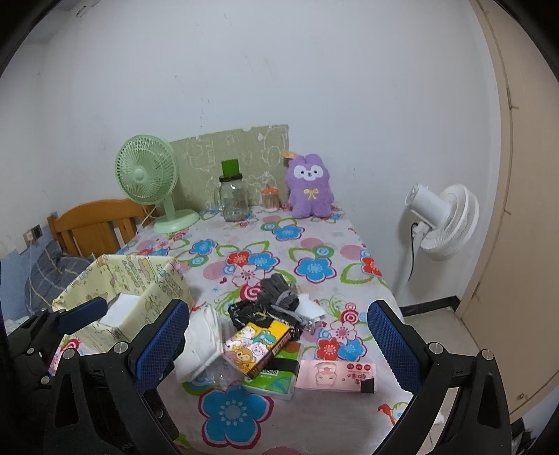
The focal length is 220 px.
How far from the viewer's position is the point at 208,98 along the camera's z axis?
1.955ft

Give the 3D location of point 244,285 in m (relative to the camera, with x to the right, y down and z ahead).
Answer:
(-0.060, 0.082, 0.376)

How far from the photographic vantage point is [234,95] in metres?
0.593

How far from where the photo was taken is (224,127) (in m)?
0.648

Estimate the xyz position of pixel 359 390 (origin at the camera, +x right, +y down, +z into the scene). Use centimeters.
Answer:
(8.9, 16.4, 18.0)

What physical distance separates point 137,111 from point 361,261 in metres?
0.917

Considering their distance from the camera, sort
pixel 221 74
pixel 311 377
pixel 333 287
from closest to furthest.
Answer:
pixel 311 377 → pixel 333 287 → pixel 221 74

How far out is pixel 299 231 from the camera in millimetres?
555

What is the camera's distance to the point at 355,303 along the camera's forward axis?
311mm

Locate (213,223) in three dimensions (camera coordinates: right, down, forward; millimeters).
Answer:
(-201, -53, 657)

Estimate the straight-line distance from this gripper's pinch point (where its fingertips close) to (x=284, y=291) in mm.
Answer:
173

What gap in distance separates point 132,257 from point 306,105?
0.657 m

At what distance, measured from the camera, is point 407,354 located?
0.065m

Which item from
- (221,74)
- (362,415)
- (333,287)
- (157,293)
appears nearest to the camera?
(362,415)

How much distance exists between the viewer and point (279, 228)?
1.903 feet

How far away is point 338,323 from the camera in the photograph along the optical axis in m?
0.283

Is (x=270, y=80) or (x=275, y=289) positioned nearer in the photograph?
(x=275, y=289)

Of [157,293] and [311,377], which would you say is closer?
[311,377]

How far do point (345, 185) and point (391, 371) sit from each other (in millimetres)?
645

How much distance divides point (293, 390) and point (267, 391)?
0.029m

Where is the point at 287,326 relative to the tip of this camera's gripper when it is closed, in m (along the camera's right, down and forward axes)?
(0.010, 0.060, 0.097)

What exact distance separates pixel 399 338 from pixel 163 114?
0.874m

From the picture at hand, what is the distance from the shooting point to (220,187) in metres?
0.610

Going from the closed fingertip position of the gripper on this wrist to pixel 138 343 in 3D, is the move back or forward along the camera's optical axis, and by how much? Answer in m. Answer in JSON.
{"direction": "back", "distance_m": 0.062}

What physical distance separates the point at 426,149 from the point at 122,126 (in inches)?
47.92

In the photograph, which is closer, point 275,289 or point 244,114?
point 275,289

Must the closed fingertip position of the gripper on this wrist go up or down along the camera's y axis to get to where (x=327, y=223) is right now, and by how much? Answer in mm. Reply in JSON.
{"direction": "up", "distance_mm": 82}
